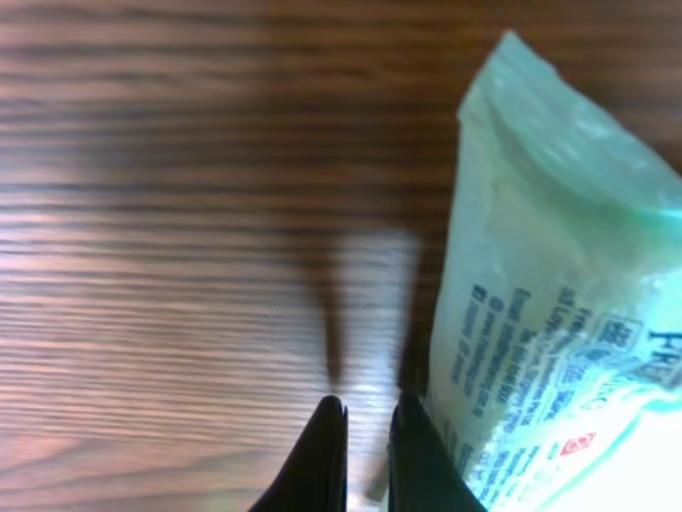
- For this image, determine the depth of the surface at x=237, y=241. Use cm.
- approximately 7.8 cm
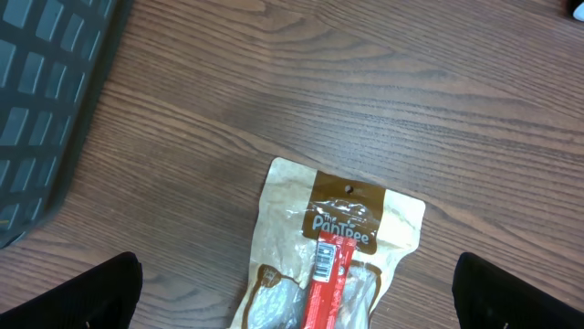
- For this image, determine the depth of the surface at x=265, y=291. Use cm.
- approximately 27.4 cm
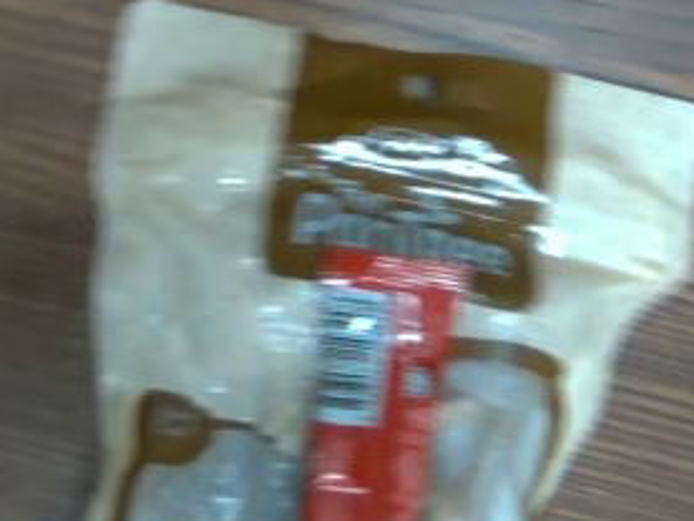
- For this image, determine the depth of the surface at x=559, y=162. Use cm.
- approximately 21.1 cm
